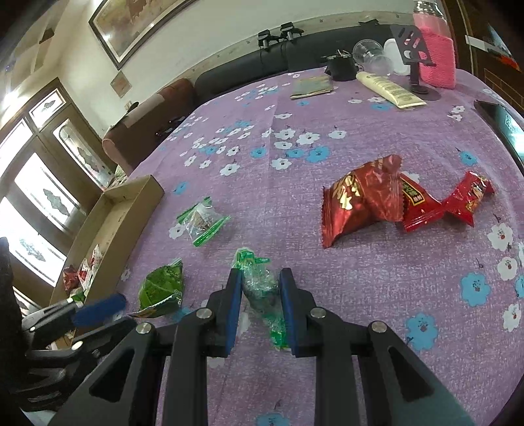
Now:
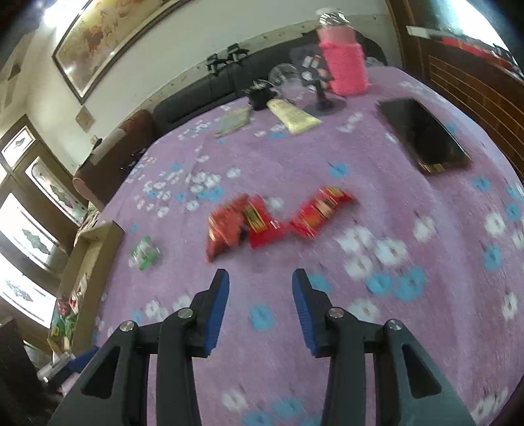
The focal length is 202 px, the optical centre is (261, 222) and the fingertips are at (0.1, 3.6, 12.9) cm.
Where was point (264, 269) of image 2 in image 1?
[418, 261]
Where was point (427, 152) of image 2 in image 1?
out of view
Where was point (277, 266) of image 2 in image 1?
[433, 259]
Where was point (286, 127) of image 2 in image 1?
[388, 100]
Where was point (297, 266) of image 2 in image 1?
[456, 261]
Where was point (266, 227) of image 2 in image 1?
[426, 203]
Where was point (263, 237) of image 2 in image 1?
[422, 216]
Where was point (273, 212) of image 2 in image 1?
[422, 186]
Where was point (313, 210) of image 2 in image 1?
[469, 193]
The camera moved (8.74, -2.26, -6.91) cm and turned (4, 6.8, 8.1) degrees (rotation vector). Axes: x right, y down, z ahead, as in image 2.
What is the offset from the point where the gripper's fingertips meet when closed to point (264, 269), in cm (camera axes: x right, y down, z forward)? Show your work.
Match in image 1: (418, 261)
Lens distortion: too large to triangulate
Depth by eye: about 17.2 cm
Right of the camera = (x - centre x) * depth / focal length = (264 - 261) * 17.2 / 202 = 0.3 cm
Down from the camera = (y - centre y) * depth / focal length = (269 - 222) * 17.2 / 202 = 4.0 cm
From the fingertips = (right, down, depth) - fingertips = (0.3, 4.0, 17.2) - (0.1, 3.6, 12.9) = (0.2, 0.4, 4.3) cm
Is that point where the fingertips would close? no
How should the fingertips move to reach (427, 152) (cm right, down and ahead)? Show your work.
Match in image 1: out of view, so can't triangulate
Depth by eye: about 15.2 cm
Right of the camera: about 17.9 cm
Down from the camera: about -7.5 cm
From the fingertips = (right, down, depth) - fingertips = (17.9, -7.5, 15.2) - (0.1, 3.6, 12.9) = (17.8, -11.1, 2.3) cm
Is that point where the fingertips would close? no
